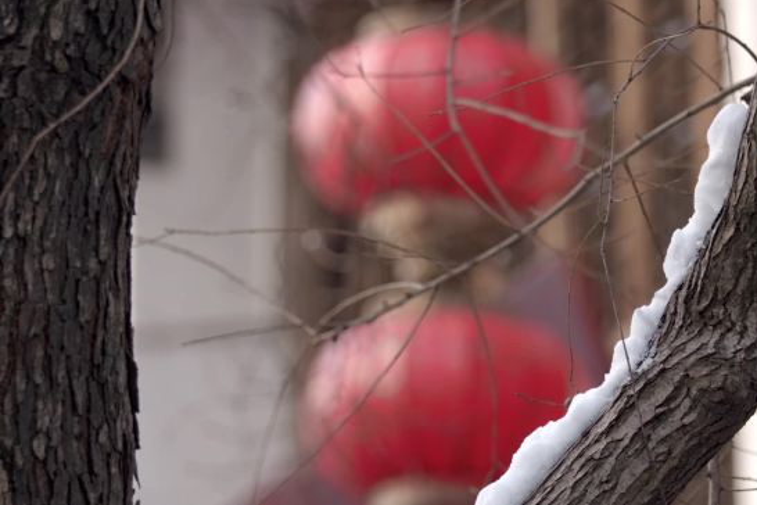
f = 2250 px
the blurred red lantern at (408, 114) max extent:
2.0 ft.
